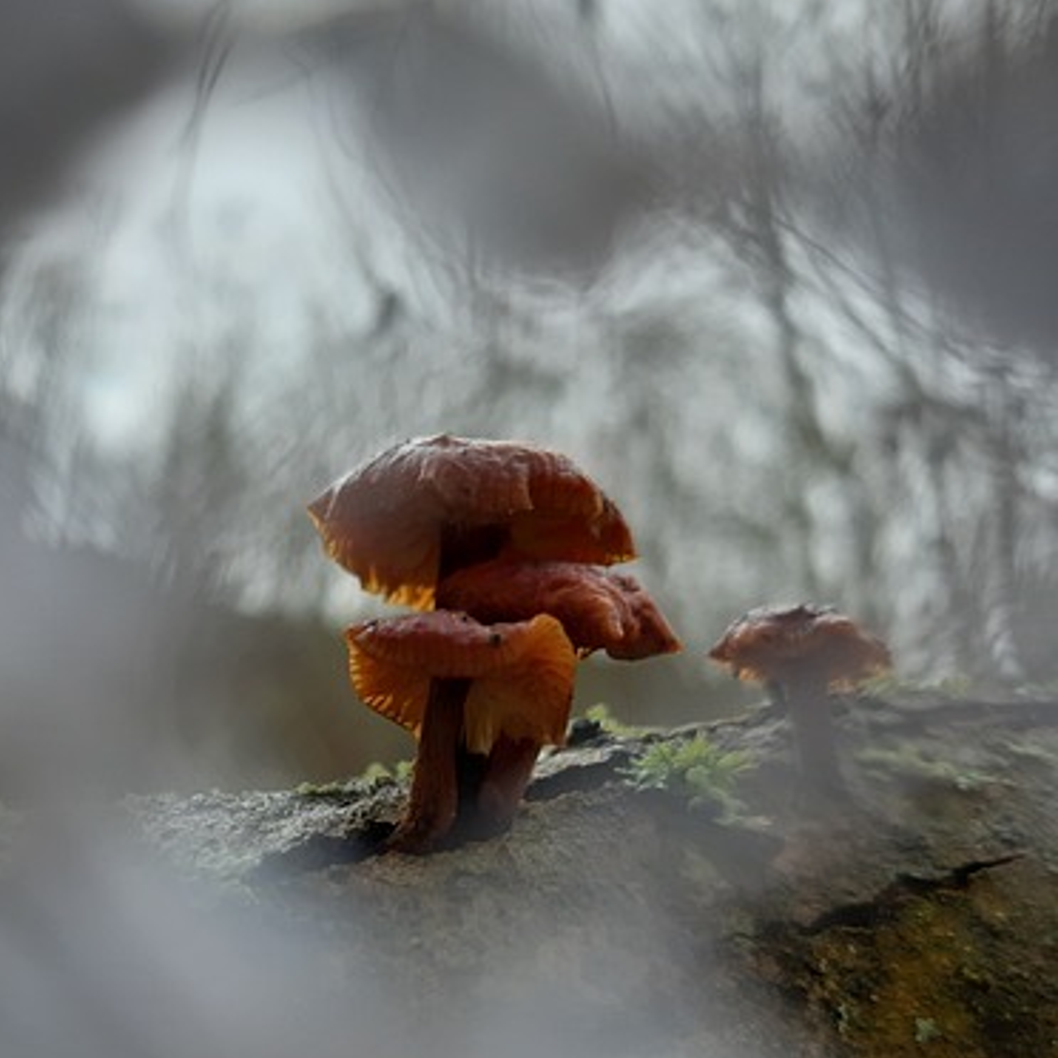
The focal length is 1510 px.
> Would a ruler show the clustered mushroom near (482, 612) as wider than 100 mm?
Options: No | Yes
No
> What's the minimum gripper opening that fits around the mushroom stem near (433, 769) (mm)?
6 mm
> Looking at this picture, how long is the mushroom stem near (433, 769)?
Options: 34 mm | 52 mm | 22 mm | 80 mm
22 mm
